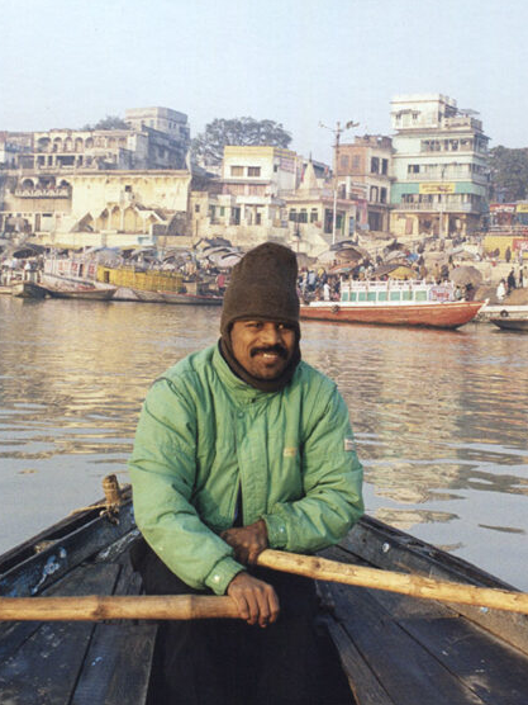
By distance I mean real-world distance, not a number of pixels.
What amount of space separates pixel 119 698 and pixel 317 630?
3.17 feet

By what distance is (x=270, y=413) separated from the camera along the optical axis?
2.90 metres

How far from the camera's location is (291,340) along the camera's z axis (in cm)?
284

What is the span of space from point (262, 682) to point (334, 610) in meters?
0.75

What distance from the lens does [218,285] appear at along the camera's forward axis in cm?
4236

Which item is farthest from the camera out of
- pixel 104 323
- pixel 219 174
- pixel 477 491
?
pixel 219 174

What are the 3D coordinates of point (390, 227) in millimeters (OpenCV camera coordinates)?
(7901, -7783, 53936)

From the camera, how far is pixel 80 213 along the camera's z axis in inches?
2180

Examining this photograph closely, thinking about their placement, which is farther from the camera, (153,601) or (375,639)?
(375,639)

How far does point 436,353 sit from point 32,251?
3138cm

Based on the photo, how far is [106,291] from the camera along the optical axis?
1579 inches

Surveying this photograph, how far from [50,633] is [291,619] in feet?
2.91

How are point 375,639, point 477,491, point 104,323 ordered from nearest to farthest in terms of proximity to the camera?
point 375,639 < point 477,491 < point 104,323

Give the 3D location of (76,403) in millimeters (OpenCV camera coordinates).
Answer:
(-2395, 655, 11088)

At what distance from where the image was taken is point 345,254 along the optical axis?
4157 cm

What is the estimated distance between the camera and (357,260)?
136 ft

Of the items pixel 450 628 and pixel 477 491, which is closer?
pixel 450 628

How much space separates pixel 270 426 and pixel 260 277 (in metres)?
0.50

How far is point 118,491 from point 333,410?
5.95 feet

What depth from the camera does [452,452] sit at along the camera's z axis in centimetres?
897

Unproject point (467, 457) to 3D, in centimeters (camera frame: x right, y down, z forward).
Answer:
(206, 106, 876)

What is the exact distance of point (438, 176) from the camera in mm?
52681

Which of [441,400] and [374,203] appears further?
[374,203]
